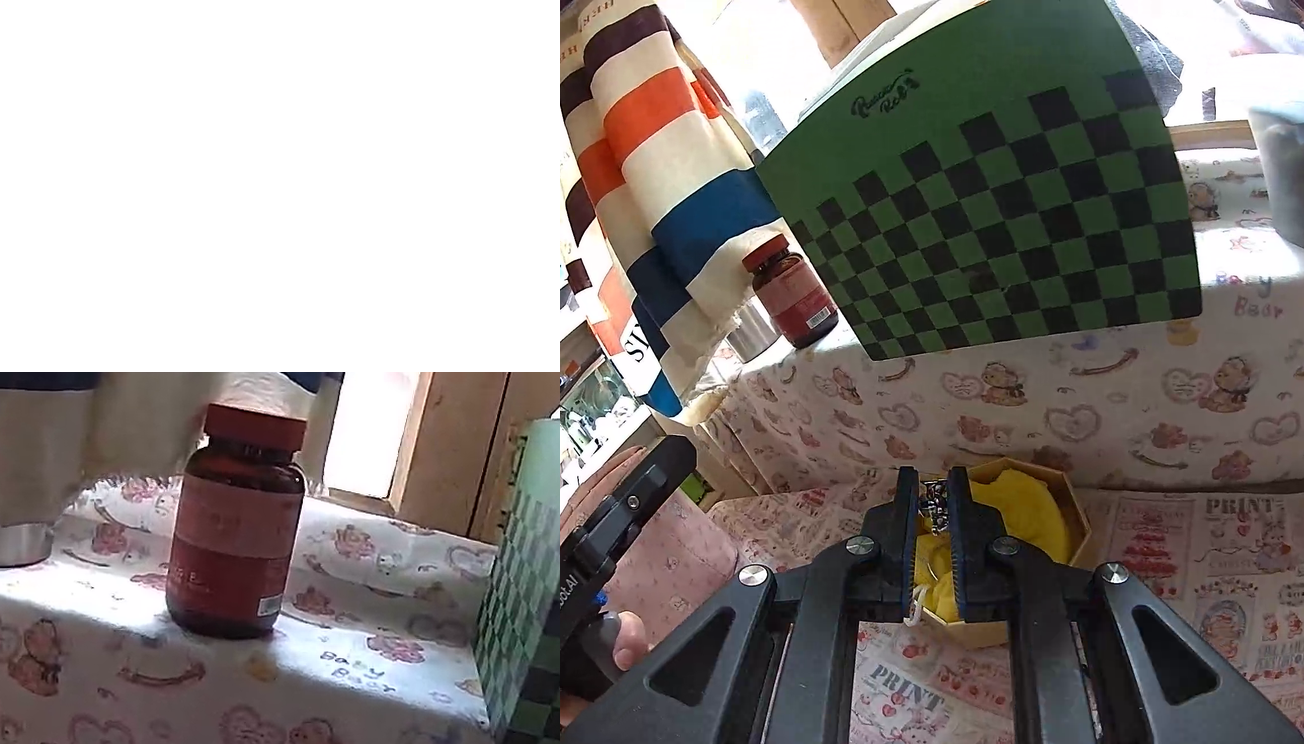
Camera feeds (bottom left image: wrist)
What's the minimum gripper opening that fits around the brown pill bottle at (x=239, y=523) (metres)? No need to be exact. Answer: I'd put it at 0.05 m.
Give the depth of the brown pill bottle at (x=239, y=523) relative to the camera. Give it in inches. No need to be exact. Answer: The brown pill bottle at (x=239, y=523) sits about 10 in away.
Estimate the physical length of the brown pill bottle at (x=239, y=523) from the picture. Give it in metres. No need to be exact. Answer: Best guess, 0.10 m.
